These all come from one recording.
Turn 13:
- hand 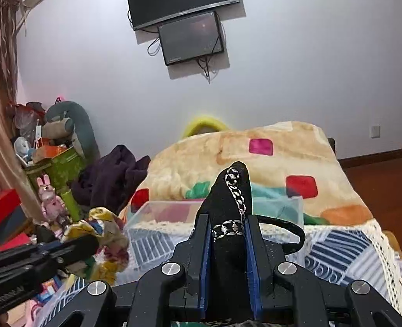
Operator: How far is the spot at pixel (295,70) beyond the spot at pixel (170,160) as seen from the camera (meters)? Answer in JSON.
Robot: {"answer_m": 0.48}
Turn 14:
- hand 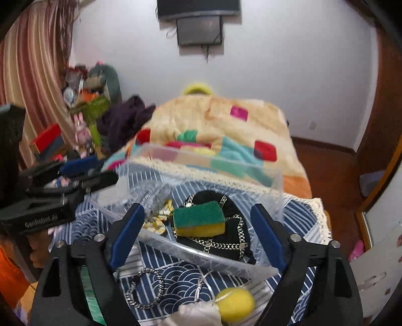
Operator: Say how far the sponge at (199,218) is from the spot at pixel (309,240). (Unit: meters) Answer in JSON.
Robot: {"answer_m": 0.18}
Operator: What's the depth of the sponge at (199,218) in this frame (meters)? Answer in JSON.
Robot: {"answer_m": 0.19}
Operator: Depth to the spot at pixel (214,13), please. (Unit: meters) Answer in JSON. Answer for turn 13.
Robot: {"answer_m": 1.28}
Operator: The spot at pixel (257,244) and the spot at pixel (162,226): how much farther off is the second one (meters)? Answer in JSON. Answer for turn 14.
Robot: {"answer_m": 0.03}
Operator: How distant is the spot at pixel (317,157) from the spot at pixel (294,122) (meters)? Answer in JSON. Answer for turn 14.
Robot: {"answer_m": 0.46}
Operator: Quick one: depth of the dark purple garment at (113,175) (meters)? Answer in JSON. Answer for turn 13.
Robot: {"answer_m": 0.85}
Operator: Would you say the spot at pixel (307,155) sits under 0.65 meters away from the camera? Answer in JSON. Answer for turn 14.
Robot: {"answer": false}
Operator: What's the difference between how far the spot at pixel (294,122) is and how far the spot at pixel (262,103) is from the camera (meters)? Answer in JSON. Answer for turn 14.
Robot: {"answer_m": 0.64}
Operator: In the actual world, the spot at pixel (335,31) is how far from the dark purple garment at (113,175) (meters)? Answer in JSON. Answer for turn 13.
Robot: {"answer_m": 1.54}
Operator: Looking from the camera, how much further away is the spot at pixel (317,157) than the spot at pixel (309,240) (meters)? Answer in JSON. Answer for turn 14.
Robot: {"answer_m": 1.11}
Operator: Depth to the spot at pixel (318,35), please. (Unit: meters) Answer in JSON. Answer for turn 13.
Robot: {"answer_m": 1.26}
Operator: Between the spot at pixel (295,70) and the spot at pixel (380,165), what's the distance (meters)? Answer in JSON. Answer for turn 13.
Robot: {"answer_m": 0.98}
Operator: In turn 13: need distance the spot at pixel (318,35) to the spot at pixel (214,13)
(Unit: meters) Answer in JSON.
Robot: {"answer_m": 0.68}
